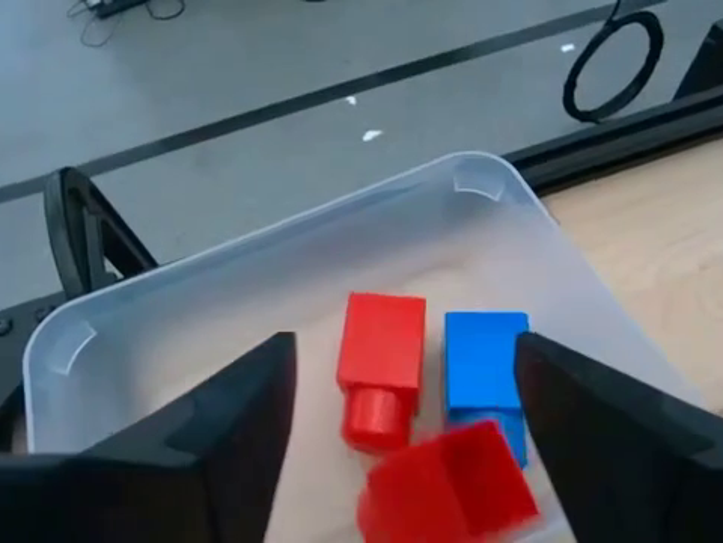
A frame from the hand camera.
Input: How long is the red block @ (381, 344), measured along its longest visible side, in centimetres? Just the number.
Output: 5.8
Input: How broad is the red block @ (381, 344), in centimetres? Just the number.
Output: 3.0
